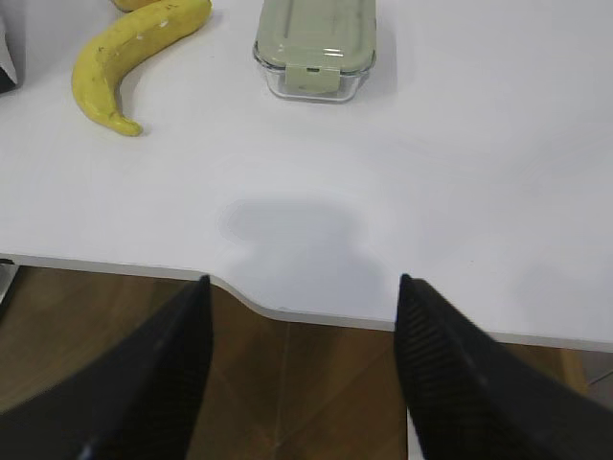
the lunch box located at 316,43 separation from fingertips: 32.5 cm.
